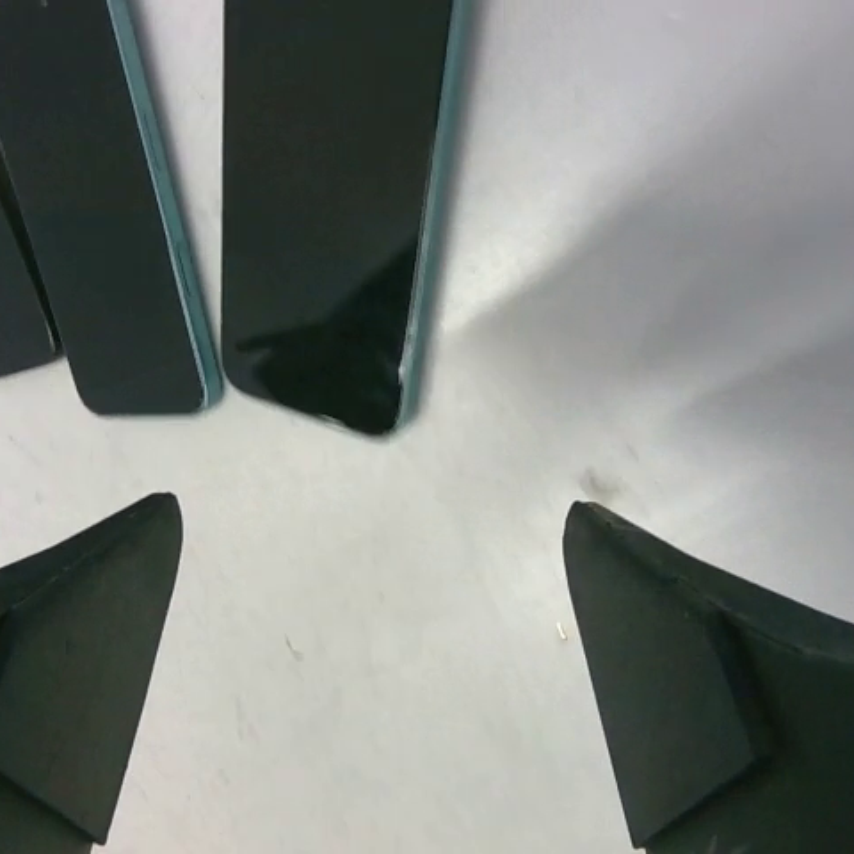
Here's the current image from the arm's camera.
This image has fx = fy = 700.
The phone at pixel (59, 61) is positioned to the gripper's left.
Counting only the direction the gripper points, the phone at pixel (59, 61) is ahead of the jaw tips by 0.15 metres.
